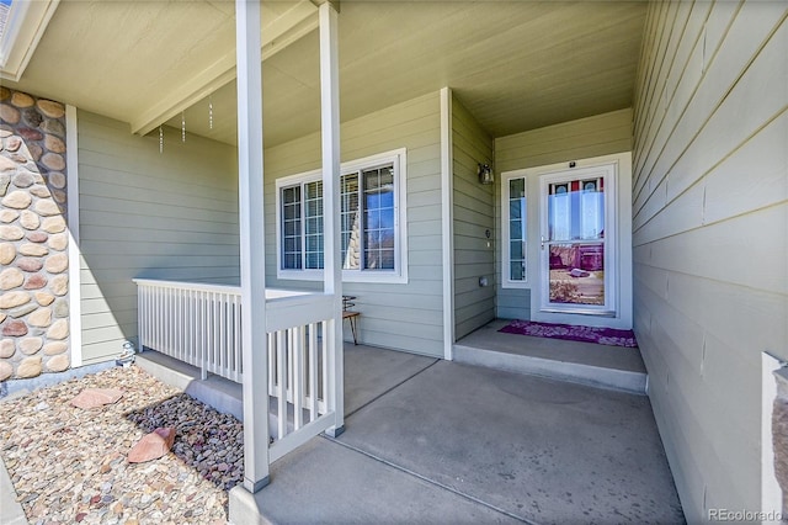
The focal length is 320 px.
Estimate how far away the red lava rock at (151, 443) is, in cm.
214.3
